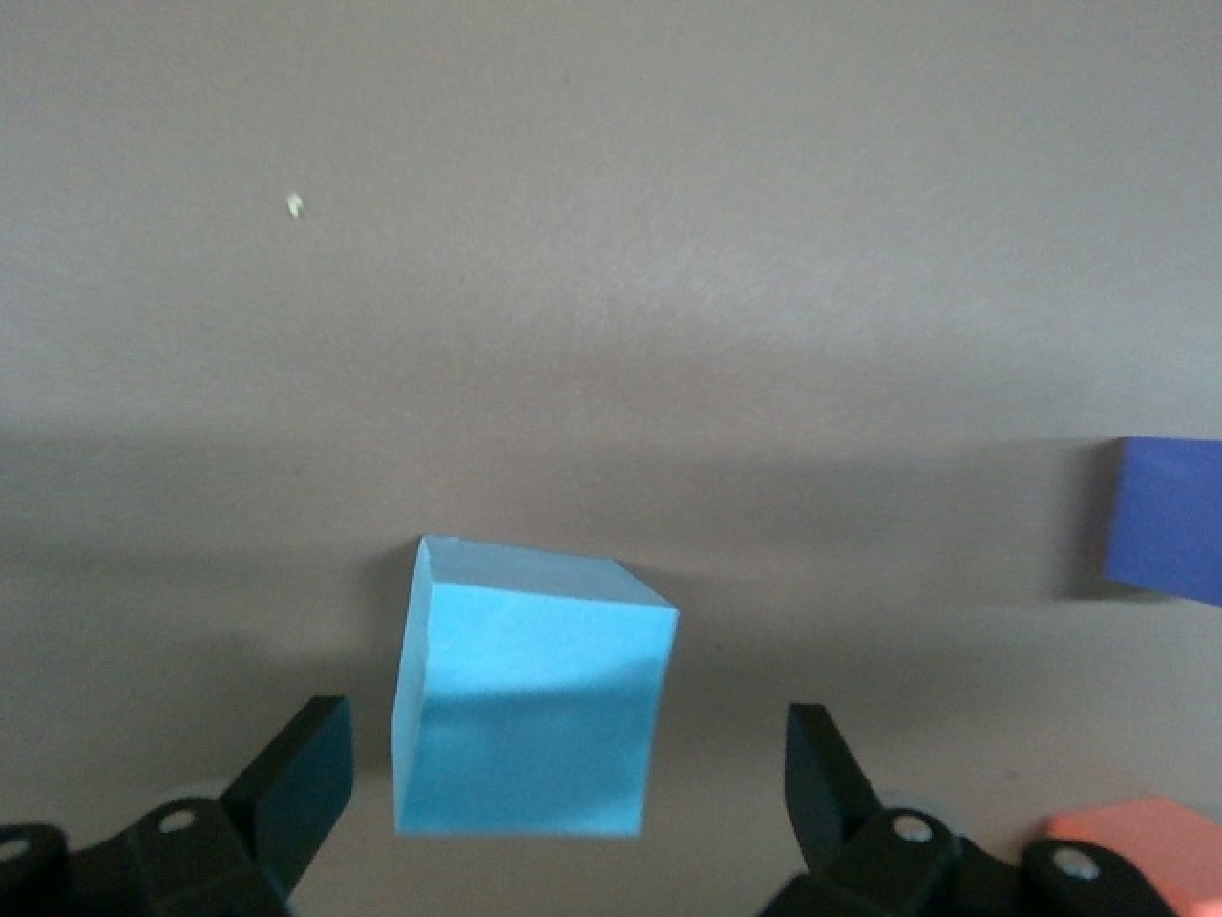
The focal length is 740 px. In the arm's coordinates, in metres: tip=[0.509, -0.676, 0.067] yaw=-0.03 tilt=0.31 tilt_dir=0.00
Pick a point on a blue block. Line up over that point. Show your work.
Blue block: pixel (537, 690)
Where the gripper would land: (570, 746)
Offset right in the image ≈ -0.007 m
Offset up in the image ≈ 0.016 m
Image right, in the arm's axes = (cos(yaw), sin(yaw)) = (cos(-0.03), sin(-0.03)) = (1.000, -0.030)
Image up, in the arm's axes = (-sin(yaw), cos(yaw)) = (0.030, 1.000)
Move = offset right * image right + offset up * image up = -0.007 * (1.000, -0.030) + 0.016 * (0.030, 1.000) = (-0.007, 0.016) m
Goal = tip + move = (0.509, -0.676) + (-0.007, 0.016) = (0.502, -0.660) m
Distance to move = sqrt((-0.007)^2 + 0.016^2) = 0.017 m
Lined up to begin with (within 0.02 m)? 0.017 < 0.02, so yes
